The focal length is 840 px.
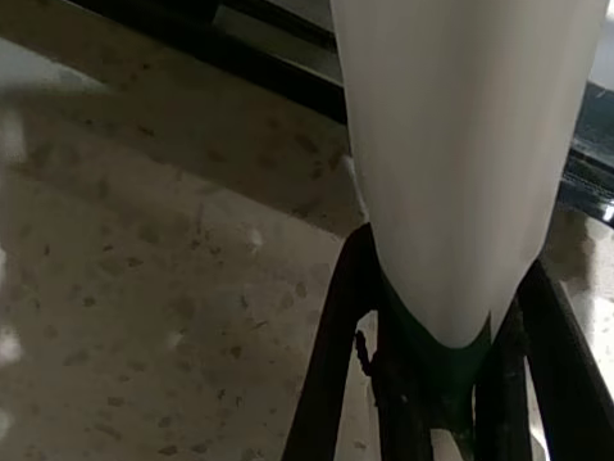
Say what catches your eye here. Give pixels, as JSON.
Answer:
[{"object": "long pale packet", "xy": [472, 69]}]

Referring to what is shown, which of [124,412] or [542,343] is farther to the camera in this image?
[124,412]

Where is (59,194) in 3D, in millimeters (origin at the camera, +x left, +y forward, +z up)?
(47, 164, 7)

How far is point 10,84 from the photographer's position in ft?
0.523

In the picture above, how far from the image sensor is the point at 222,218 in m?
0.164

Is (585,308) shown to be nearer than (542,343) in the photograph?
No

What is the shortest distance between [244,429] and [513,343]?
87 millimetres

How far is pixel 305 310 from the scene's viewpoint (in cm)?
16.8

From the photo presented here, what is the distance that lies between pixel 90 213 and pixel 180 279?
2.1cm

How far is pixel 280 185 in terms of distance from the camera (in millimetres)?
162

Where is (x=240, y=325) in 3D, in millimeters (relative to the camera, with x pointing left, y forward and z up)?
(13, 169, -19)

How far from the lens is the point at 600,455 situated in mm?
87

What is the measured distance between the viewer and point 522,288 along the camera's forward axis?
4.30 inches

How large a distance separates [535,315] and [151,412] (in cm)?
9.6

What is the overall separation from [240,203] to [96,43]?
39 mm

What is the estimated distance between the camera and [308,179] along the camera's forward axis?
0.530 ft

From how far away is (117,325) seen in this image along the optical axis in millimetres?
170
